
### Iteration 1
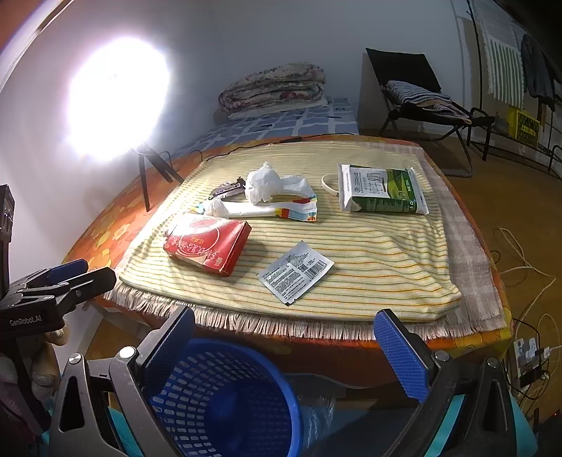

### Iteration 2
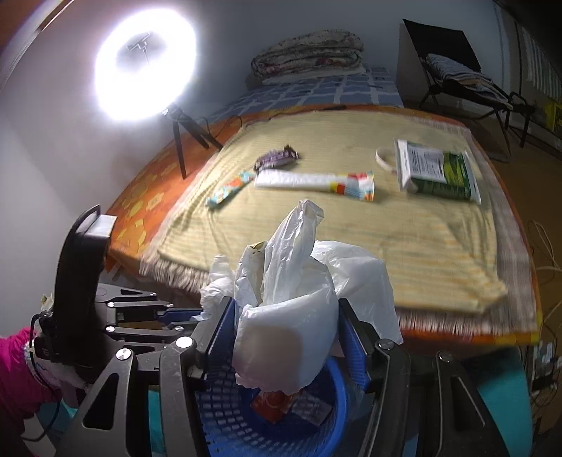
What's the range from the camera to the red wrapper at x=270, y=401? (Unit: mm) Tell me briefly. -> Roughly 391 millimetres.
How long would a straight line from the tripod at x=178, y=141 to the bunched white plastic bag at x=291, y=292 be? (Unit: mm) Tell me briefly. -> About 530 millimetres.
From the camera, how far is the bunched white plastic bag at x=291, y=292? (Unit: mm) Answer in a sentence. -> It's about 102 millimetres away.
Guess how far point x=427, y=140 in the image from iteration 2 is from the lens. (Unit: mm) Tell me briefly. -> Approximately 340 millimetres.
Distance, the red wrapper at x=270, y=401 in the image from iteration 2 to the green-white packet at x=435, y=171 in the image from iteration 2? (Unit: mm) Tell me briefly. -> Around 544 millimetres, point to point.
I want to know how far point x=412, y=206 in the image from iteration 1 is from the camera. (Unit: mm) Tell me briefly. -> Maybe 287 millimetres.
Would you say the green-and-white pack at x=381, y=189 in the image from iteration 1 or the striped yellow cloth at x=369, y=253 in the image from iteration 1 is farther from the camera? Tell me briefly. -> the green-and-white pack
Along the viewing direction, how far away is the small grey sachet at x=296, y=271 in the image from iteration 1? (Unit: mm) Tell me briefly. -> Looks like 264 millimetres.
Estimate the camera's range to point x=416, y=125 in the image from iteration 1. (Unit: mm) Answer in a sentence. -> I'd estimate 1443 millimetres.
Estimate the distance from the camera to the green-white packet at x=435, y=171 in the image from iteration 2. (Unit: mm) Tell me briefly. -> Roughly 250 millimetres.
